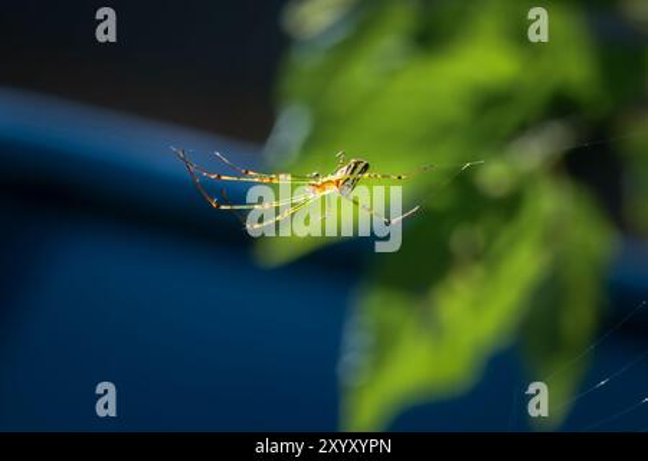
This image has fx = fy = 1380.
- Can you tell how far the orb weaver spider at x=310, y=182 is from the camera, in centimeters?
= 15.5
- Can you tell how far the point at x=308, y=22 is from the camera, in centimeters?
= 15.1
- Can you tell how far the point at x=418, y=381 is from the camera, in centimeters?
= 14.9
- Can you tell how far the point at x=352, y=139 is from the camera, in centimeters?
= 14.5
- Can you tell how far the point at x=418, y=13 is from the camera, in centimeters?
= 14.9
